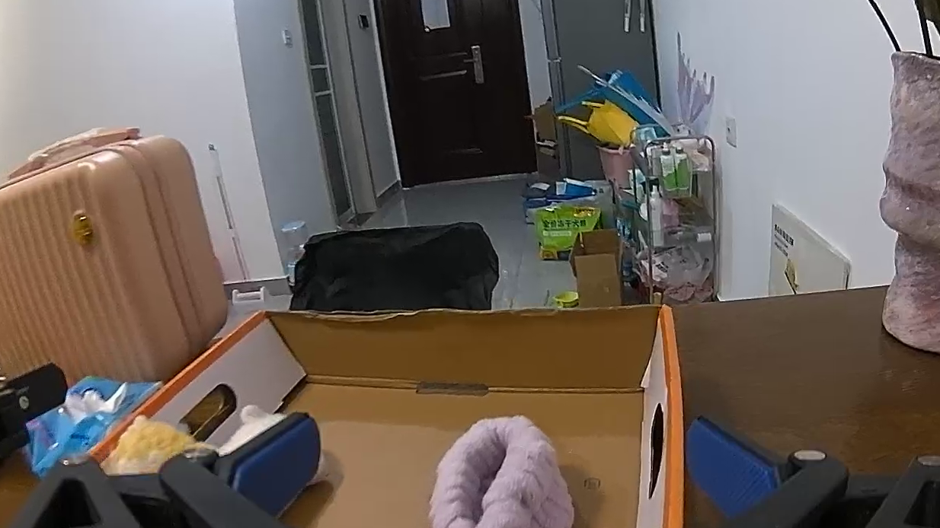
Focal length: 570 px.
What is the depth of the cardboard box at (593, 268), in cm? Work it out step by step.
Physical size ≈ 16.9 cm
Opposite edges: (574, 268), (620, 268)
Size in pixels = 620 − 574 = 46 px
Distance from the camera = focal length × physical size / size in pixels = 570 × 16.9 / 46 = 209.4 cm
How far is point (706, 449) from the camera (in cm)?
12.1
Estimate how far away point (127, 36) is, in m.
2.228
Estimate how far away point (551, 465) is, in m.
0.276
